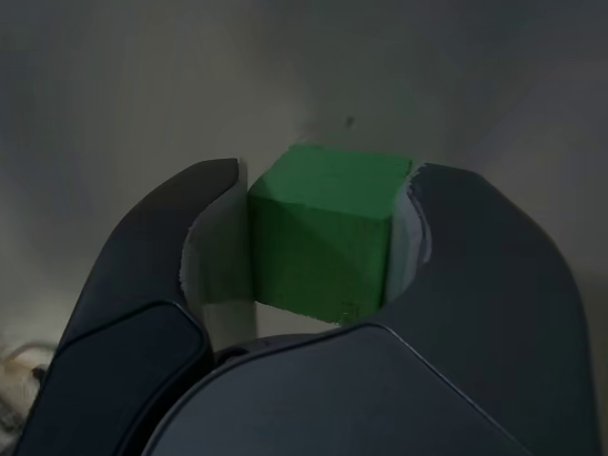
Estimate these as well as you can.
Edge to edge, the green cube seen at <325, 231> spans 3.5 cm.
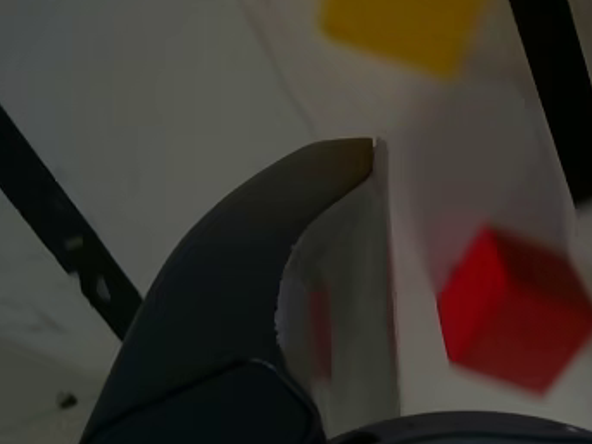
Edge to edge, the red cube seen at <518, 311> spans 5.7 cm.
